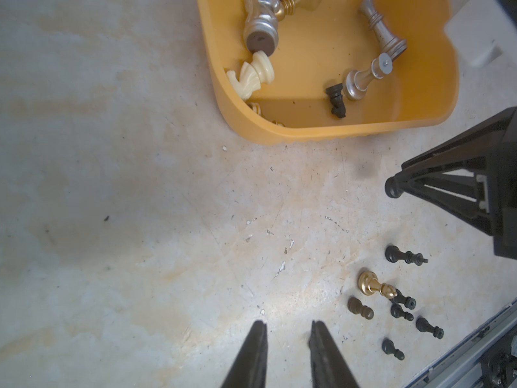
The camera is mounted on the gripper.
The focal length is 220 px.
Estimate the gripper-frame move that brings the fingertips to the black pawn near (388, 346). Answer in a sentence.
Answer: Go 12.6 cm right, 16.9 cm down and 9.4 cm forward.
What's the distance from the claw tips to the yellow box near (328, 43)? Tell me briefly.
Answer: 25.2 cm in a straight line.
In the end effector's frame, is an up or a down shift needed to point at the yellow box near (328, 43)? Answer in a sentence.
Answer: In the end effector's frame, pointing straight at the yellow box near (328, 43) requires the gripper to move up.
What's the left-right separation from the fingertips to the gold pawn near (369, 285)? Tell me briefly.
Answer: Best guess: 9.6 cm right.
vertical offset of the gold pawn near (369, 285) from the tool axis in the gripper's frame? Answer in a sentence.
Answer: In the tool frame, the vertical correction needed to align with the gold pawn near (369, 285) is 9.3 cm down.
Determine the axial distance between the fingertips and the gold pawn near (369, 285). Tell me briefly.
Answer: Approx. 11.1 cm.
